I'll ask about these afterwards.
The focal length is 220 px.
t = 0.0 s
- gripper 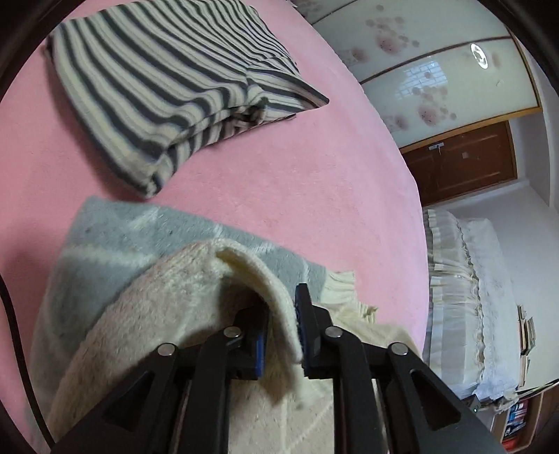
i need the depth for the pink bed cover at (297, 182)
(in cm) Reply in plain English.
22.1 cm.
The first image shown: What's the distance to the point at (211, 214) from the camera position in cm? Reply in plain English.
Approximately 14.0 cm.
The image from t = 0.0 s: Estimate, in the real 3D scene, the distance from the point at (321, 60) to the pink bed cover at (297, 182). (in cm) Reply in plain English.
Around 61.5 cm.
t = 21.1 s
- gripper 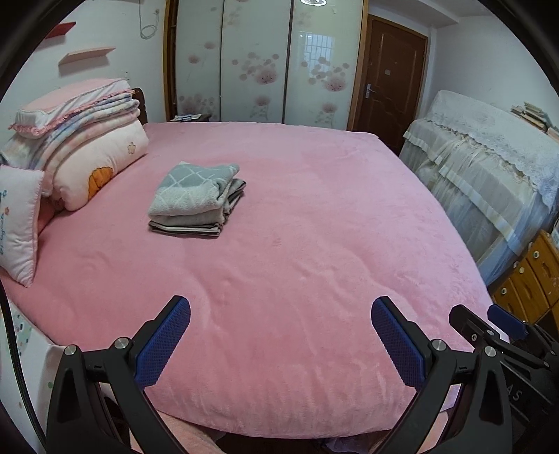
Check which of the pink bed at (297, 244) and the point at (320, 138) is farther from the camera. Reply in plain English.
I think the point at (320, 138).
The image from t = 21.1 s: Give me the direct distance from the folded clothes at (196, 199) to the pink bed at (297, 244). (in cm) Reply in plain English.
It's about 27.3 cm.
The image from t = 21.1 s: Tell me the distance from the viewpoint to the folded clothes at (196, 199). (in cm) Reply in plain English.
50.1 cm from the camera.
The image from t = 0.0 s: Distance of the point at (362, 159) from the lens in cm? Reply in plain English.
Roughly 42.0 cm from the viewpoint.
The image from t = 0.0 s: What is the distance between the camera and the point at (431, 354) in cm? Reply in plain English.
Somewhere near 81.6 cm.
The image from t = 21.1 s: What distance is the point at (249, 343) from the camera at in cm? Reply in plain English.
Looks like 33.7 cm.
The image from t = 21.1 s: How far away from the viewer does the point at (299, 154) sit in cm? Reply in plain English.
98.7 cm or so.
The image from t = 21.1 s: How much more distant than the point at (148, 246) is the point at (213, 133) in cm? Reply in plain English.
The point at (213, 133) is 78.2 cm farther back.
